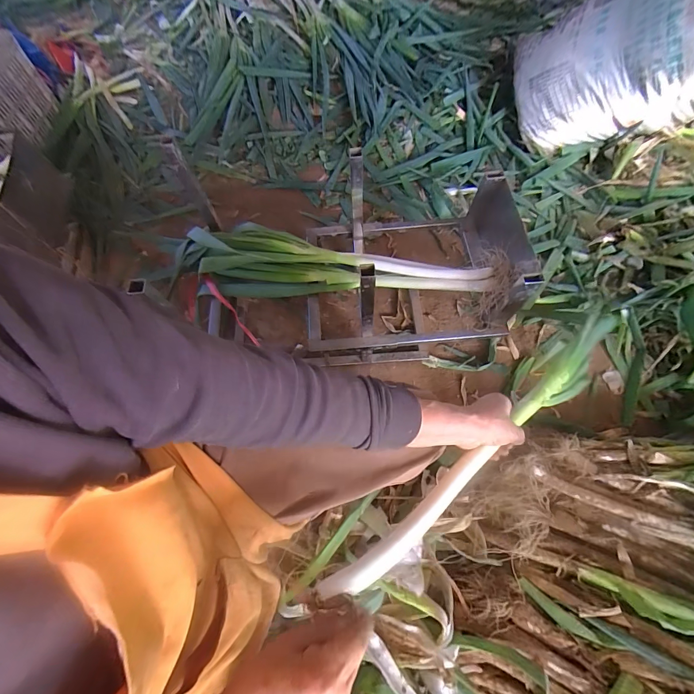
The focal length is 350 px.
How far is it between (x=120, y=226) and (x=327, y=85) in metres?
1.026

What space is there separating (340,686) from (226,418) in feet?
0.724

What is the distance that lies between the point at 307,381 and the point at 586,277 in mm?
1028

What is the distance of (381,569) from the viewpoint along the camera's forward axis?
1.147ft

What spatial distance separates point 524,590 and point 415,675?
0.239 meters

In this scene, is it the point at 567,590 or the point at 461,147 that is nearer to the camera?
the point at 567,590

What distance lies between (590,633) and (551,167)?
4.193 ft

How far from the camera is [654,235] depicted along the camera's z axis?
98.7 centimetres

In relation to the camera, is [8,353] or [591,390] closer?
[8,353]

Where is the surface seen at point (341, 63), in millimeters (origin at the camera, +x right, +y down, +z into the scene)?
(-25, -1168, 1430)

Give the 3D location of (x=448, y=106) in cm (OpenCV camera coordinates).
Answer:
(37.1, -87.7, 126.7)

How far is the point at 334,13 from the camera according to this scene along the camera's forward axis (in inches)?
64.79

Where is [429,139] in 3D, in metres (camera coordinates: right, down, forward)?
(0.297, -0.747, 1.250)

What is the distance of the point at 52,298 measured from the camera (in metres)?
0.171

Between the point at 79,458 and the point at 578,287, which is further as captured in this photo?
the point at 578,287

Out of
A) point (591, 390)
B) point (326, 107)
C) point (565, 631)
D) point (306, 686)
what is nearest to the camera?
point (306, 686)

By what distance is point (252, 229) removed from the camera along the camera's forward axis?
0.848m

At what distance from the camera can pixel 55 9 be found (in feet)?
5.730

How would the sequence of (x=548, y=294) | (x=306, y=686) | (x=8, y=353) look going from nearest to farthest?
(x=8, y=353) < (x=306, y=686) < (x=548, y=294)

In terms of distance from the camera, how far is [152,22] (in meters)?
1.667

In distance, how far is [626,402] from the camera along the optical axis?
90.5cm

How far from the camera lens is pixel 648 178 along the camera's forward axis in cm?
105.6

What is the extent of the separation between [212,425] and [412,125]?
1.351 meters
